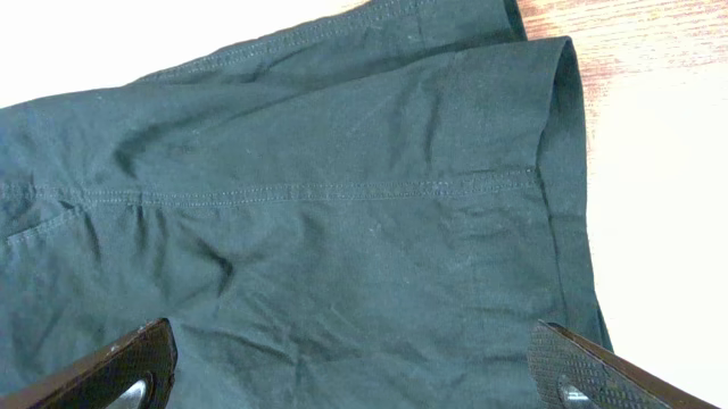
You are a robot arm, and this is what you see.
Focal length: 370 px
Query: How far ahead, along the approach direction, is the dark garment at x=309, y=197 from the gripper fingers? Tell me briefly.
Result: I'd say 15.4 cm.
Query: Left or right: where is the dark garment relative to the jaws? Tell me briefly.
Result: My answer: left.
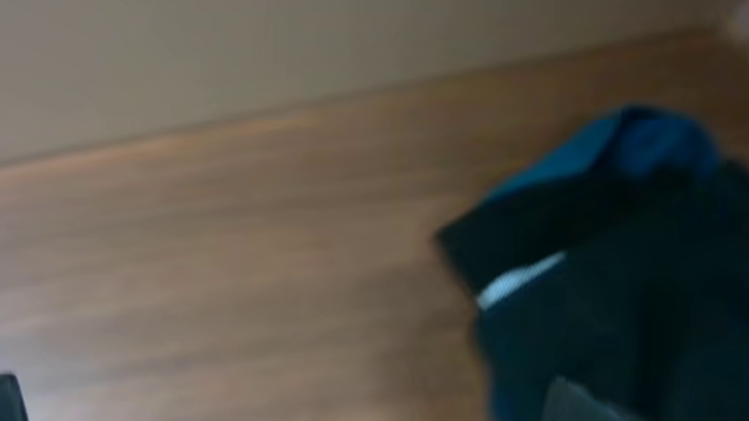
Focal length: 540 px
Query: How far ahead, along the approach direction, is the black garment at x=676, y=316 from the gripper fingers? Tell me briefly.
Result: I'd say 19.7 cm.
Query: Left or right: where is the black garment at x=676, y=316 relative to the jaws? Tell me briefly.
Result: My answer: right.
